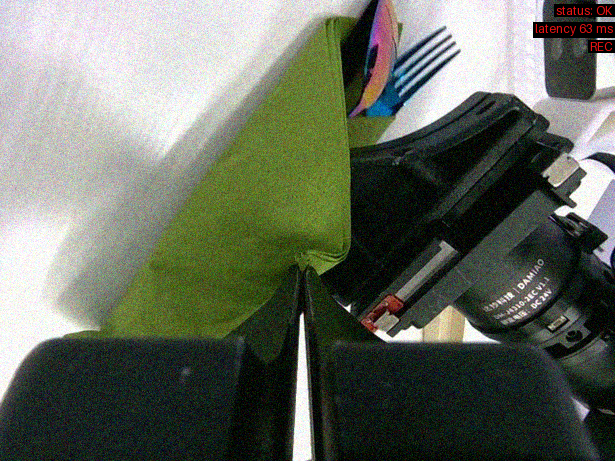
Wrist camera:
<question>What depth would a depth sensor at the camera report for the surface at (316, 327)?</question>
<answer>About 9.0cm</answer>
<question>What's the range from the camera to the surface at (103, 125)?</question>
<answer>About 13.7cm</answer>
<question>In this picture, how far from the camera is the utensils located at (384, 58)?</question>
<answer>About 18.7cm</answer>
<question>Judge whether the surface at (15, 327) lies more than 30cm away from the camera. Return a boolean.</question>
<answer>False</answer>
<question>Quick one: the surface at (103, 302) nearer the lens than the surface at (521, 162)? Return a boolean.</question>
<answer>False</answer>
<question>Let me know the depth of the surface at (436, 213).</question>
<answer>About 14.4cm</answer>
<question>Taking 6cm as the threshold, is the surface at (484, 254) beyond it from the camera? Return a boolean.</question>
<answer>True</answer>
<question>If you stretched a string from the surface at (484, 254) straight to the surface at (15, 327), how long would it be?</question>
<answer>About 18.0cm</answer>
